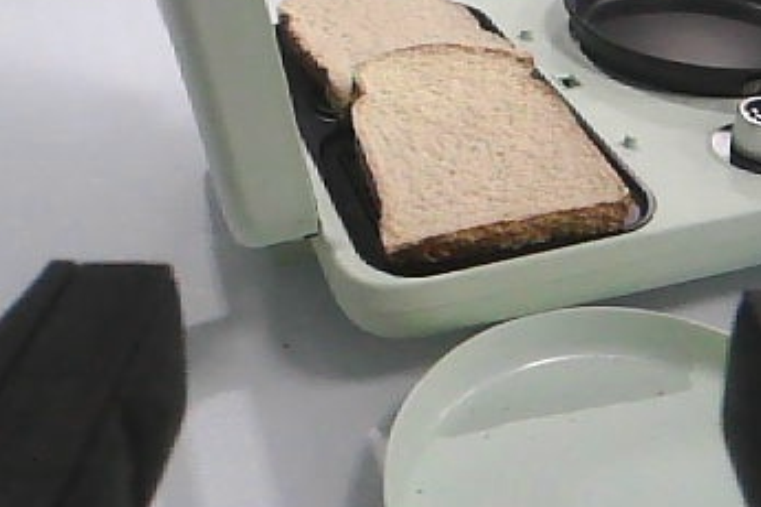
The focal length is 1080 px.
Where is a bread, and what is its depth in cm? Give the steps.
Position in the image: (484, 166)
Opposite edges: (366, 166), (581, 127)
Span in pixels = sqrt((581 - 366)^2 + (166 - 127)^2) = 219 px
Real span ≈ 10.3 cm
Distance from the camera = focal length * real span / span in pixels = 1080 * 10.3 / 219 = 50.8 cm
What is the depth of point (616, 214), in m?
0.457
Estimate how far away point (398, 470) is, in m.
0.401
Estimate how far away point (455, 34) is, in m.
0.590
